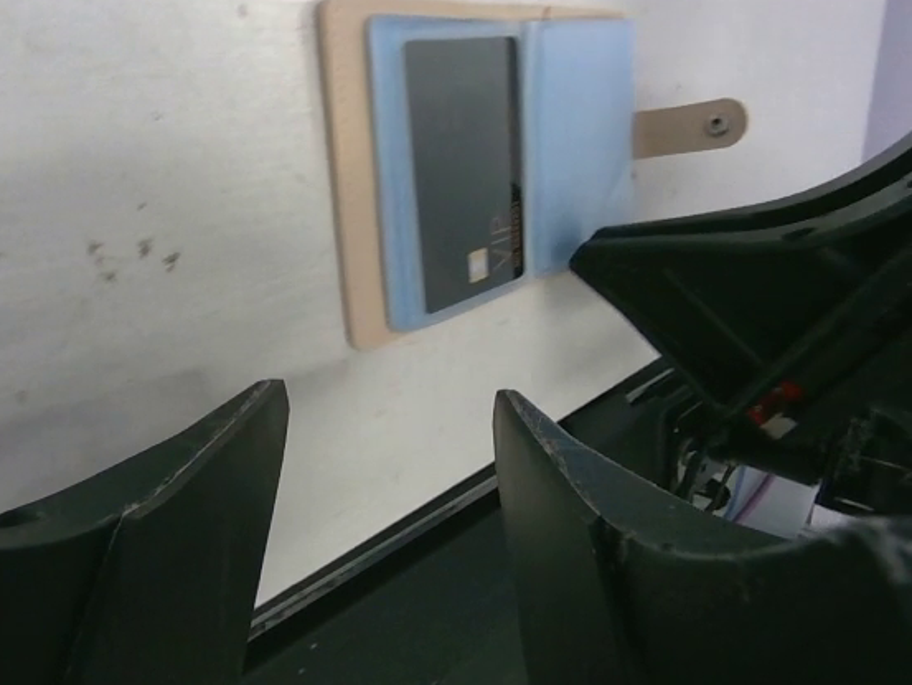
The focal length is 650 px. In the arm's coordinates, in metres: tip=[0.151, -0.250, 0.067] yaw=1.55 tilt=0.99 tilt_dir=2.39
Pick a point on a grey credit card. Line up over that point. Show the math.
Grey credit card: pixel (462, 83)
Going straight down, the gripper lands at: (260, 356)
Offset right in the picture ≈ 0.070 m
Offset up in the picture ≈ 0.081 m
Picture right, in the arm's axes = (cos(yaw), sin(yaw)) = (cos(1.55), sin(1.55)) = (0.021, 1.000)
Picture up, in the arm's axes = (-sin(yaw), cos(yaw)) = (-1.000, 0.021)
Move = offset right × picture right + offset up × picture up = 0.070 × (0.021, 1.000) + 0.081 × (-1.000, 0.021) = (-0.080, 0.072) m
Target = tip + move = (0.151, -0.250) + (-0.080, 0.072) = (0.071, -0.178) m
Length of the move = √((-0.080)² + 0.072²) = 0.108 m
Lined up before moving (within 0.02 m)? 0.108 ≥ 0.02, so no
